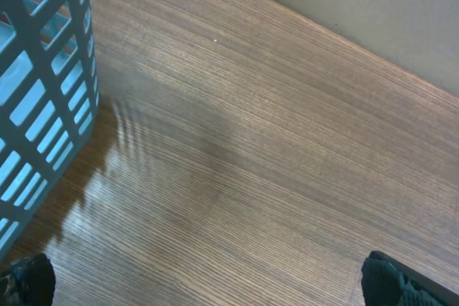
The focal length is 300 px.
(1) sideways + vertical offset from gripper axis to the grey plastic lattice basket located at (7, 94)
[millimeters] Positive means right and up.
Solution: (-98, 39)
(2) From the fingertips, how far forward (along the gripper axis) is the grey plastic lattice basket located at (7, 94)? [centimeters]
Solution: 7.3
